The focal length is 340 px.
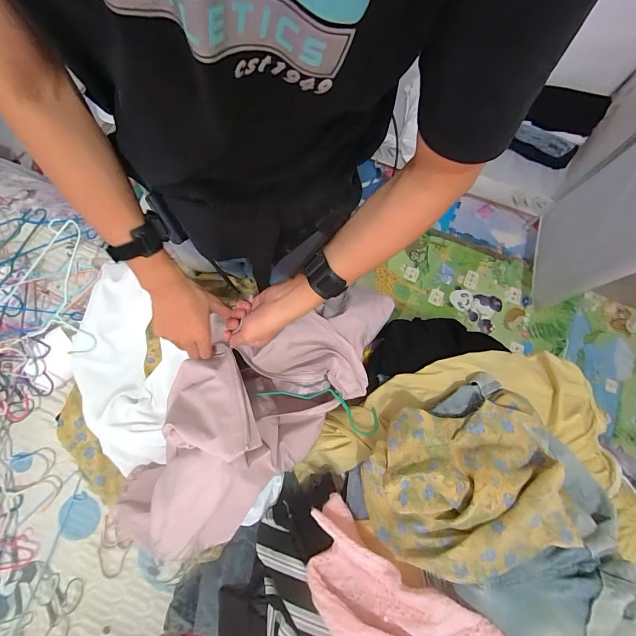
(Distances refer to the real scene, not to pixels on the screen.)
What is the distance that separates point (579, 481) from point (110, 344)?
0.910 metres

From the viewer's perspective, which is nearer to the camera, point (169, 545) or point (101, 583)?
point (169, 545)

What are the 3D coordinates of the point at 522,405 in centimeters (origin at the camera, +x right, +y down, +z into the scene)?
(30.5, 13.1, 50.6)

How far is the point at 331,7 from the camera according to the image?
0.187m

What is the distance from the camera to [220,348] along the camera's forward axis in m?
0.538

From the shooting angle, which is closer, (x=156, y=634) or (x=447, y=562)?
(x=447, y=562)

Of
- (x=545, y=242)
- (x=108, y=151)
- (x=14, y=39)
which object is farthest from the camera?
(x=545, y=242)

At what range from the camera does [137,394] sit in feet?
2.341

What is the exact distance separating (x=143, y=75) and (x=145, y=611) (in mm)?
948

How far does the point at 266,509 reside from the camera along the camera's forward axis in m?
0.634

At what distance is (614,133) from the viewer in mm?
1123

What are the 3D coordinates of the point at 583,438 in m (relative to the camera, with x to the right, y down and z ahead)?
(0.406, 0.185, 0.523)

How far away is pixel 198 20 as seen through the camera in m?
0.185

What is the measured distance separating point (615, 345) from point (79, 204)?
5.314 ft

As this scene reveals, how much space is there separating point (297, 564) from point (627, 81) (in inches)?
68.59

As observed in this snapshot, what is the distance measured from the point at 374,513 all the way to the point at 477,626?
16.8cm

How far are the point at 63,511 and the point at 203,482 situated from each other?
487 millimetres

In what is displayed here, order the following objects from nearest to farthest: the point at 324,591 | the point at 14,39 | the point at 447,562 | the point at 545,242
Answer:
the point at 14,39 → the point at 447,562 → the point at 324,591 → the point at 545,242

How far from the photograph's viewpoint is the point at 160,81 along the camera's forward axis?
251 millimetres

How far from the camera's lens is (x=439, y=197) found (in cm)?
33.2

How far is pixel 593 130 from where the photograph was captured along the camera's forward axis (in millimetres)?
1211

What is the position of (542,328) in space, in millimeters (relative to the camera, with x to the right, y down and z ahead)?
(841, 42, 1280)

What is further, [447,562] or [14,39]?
[447,562]
